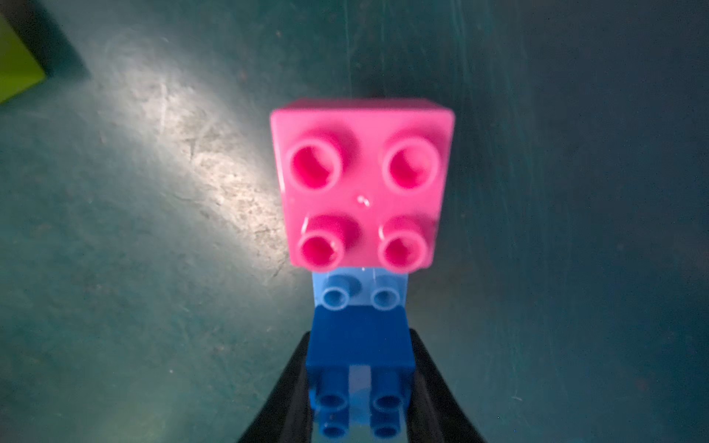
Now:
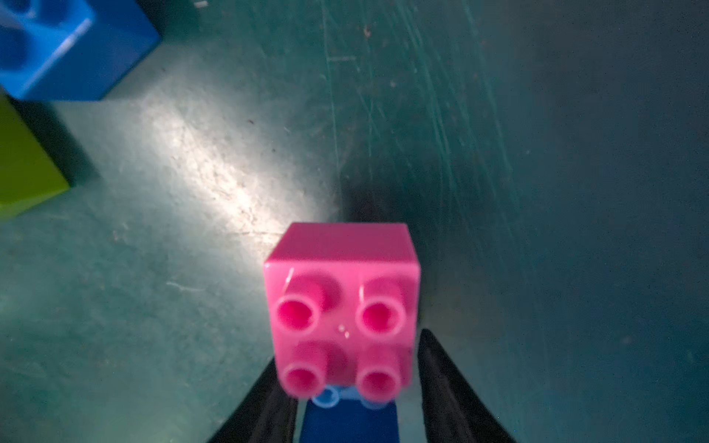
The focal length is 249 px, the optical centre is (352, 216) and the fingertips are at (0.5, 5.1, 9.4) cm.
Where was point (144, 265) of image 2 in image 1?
[136, 173]
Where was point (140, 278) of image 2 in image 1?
[132, 188]
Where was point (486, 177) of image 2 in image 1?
[501, 67]
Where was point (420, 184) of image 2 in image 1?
[434, 75]
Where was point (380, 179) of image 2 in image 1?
[392, 68]
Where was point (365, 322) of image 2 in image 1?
[391, 175]
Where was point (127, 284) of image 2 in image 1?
[118, 196]
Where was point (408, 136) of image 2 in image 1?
[423, 16]
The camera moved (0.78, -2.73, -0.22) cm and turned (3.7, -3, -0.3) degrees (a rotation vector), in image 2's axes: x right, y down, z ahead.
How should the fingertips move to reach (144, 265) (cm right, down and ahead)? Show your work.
Same point in image 1: (136, 173)
Lens distortion: small
Corrected for the turn = (136, 173) rotated by (-3.7, 3, 0.3) degrees = (160, 190)
Disparity in y = 190 - 265 = -75 px
Pixels from centre = 190 - 216 = -26 px
Depth = (focal length · move down - pixels from centre · move ahead) / disparity = (249 · (-2.73) - (-26) · (-0.22)) / (-75) = (-679.77 - 5.72) / (-75) = -685.49 / (-75) = 9.1 cm
Right of the camera = (x - centre x) · depth / focal length = (144 - 352) · 9.1 / 249 = -7.6 cm
Down from the camera = (y - centre y) · depth / focal length = (265 - 216) · 9.1 / 249 = 1.8 cm
Offset = (right, down, depth) - fingertips = (-7.6, 1.8, 9.1) - (0.5, 5.1, 9.4) = (-8.1, -3.3, -0.3) cm
Is that point where the fingertips would close? no
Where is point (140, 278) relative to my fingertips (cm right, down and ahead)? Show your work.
Same point in image 1: (132, 188)
Lens distortion: small
Corrected for the turn = (132, 188) rotated by (-3.7, 3, 0.3) degrees = (155, 204)
Disparity in y = 204 - 278 = -74 px
Pixels from centre = 204 - 216 = -12 px
Depth = (focal length · move down - pixels from centre · move ahead) / disparity = (249 · (-2.73) - (-12) · (-0.22)) / (-74) = (-679.77 - 2.64) / (-74) = -682.41 / (-74) = 9.2 cm
Right of the camera = (x - centre x) · depth / focal length = (140 - 352) · 9.2 / 249 = -7.8 cm
Down from the camera = (y - centre y) · depth / focal length = (278 - 216) · 9.2 / 249 = 2.3 cm
Offset = (right, down, depth) - fingertips = (-7.8, 2.3, 9.2) - (0.5, 5.1, 9.4) = (-8.3, -2.8, -0.2) cm
Is that point where the fingertips would close? no
